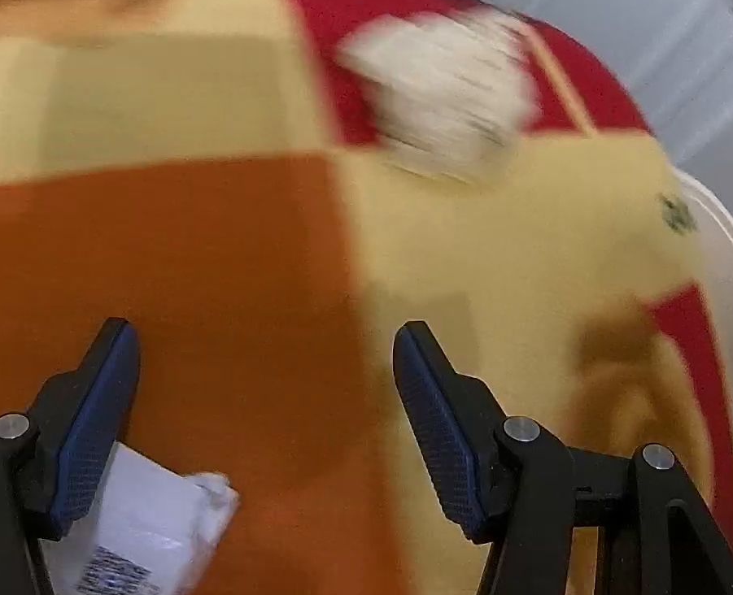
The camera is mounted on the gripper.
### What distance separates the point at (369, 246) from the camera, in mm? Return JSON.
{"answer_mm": 151}

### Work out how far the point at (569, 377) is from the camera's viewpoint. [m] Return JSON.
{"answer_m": 0.164}

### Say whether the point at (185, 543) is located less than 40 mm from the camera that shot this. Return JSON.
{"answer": false}

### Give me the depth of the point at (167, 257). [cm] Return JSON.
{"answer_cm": 12.7}

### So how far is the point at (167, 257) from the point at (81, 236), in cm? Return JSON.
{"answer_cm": 2.5}

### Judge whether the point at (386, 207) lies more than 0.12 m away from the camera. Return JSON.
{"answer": true}

